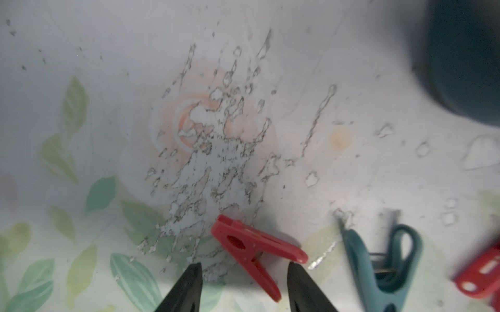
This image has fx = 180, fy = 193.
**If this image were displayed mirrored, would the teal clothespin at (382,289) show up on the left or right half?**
Left

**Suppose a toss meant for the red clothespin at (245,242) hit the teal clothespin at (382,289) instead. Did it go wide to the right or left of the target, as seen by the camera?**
Right

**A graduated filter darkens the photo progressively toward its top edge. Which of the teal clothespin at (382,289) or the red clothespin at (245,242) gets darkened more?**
The red clothespin

